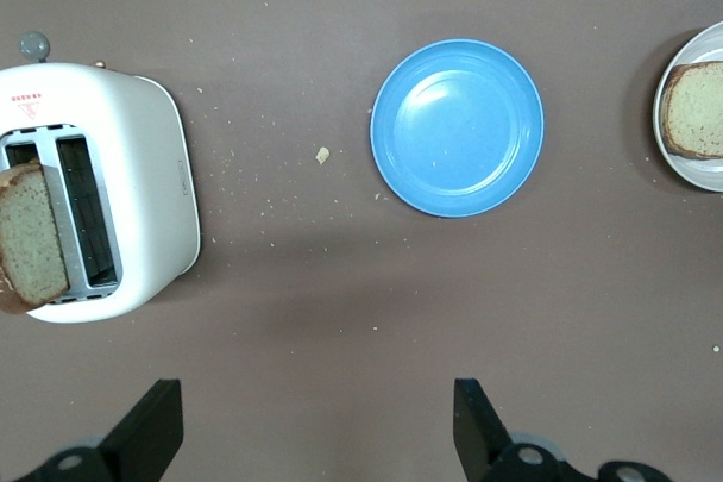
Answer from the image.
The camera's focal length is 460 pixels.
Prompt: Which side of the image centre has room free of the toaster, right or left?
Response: right

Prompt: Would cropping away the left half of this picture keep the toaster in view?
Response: no

